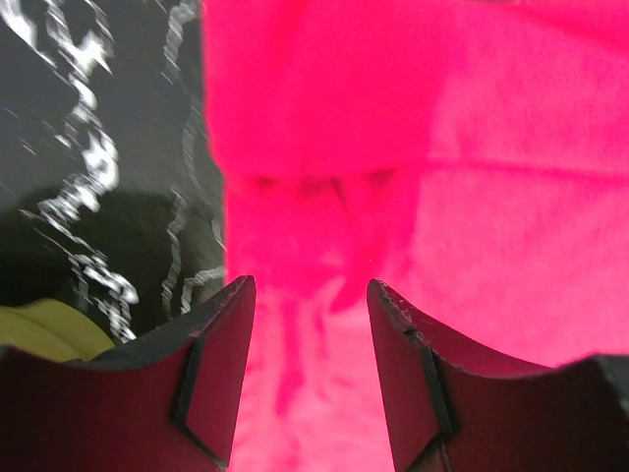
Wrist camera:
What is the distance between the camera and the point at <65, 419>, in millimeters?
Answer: 45 millimeters
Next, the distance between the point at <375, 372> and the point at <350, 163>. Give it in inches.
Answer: 5 inches
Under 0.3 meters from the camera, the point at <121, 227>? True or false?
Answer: true
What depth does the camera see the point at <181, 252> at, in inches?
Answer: 8 inches
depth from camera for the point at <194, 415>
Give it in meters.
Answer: 0.08 meters
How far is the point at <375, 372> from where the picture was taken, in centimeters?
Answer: 21 centimeters
